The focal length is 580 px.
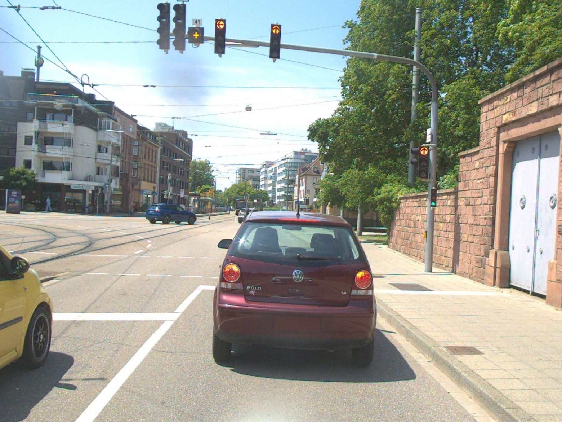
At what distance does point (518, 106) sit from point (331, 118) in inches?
632

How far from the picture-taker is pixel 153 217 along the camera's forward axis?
157 ft

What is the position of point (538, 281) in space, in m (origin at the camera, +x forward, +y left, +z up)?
(10.76, -4.79, -1.25)

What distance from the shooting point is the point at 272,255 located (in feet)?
18.7

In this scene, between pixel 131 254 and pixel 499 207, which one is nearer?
pixel 499 207

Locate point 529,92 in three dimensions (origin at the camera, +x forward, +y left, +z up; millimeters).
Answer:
(10821, -4659, 2124)

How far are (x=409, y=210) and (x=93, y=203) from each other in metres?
62.6

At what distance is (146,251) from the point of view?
62.2ft

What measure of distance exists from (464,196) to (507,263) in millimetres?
2852

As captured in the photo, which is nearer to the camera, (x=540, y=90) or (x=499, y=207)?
(x=540, y=90)

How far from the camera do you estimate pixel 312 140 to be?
95.4 ft

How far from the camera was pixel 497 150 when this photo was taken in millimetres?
12278

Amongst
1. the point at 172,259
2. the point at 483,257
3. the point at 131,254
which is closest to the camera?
the point at 483,257

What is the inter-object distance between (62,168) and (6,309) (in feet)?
250

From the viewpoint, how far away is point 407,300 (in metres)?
9.66

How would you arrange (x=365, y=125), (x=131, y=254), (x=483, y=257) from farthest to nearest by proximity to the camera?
(x=365, y=125)
(x=131, y=254)
(x=483, y=257)

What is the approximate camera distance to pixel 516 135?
37.5 ft

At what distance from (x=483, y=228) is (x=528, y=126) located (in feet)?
8.91

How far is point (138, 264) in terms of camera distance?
1489cm

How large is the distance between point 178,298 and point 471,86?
15527 millimetres

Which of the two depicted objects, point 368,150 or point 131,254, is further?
point 368,150

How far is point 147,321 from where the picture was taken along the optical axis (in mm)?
7534

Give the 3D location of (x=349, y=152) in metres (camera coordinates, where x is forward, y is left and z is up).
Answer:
(30.28, -3.61, 2.92)
